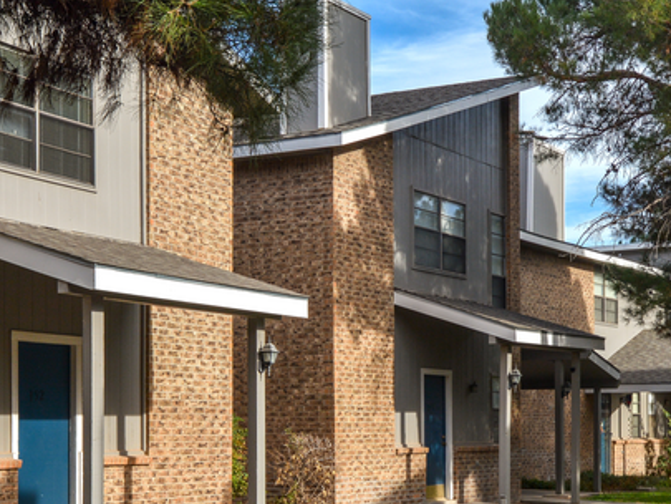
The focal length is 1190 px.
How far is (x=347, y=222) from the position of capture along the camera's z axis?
18481 millimetres

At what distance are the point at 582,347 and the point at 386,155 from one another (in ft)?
15.0

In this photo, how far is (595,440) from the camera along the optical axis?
24857 mm

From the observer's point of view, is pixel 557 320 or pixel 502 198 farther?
pixel 557 320

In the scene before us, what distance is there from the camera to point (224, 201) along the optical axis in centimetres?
1534

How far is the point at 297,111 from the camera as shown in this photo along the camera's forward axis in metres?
7.12

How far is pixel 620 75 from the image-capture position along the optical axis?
17826mm

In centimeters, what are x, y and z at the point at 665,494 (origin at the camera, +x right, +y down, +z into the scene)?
(699, 515, 2526)

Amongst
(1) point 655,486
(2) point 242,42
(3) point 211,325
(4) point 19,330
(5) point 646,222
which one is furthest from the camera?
(1) point 655,486

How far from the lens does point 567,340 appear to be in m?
19.4

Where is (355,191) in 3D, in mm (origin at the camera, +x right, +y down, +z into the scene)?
(309, -944, 18729)

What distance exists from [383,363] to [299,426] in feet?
6.25

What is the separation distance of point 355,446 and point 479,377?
457 centimetres

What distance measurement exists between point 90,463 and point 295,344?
8.08m

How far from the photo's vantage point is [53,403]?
502 inches

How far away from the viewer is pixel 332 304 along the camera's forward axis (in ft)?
59.0

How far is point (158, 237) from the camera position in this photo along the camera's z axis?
1425 centimetres

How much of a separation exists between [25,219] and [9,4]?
20.0 feet

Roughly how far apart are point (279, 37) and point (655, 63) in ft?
38.8

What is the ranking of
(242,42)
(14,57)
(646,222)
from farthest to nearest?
(646,222) > (14,57) > (242,42)

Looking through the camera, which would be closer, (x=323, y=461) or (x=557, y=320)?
(x=323, y=461)

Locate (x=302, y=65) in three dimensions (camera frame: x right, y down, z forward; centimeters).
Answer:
(-19, -105, 677)
